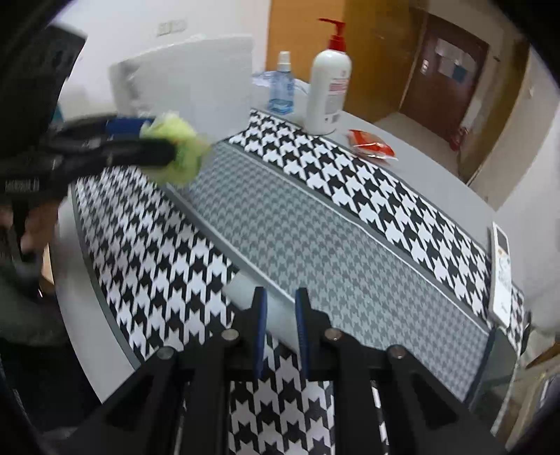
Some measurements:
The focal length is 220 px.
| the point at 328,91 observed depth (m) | 0.25 |
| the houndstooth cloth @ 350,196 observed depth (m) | 0.24 |
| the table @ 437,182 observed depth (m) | 0.29 |
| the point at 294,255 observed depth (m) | 0.19 |
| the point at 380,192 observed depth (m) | 0.25 |
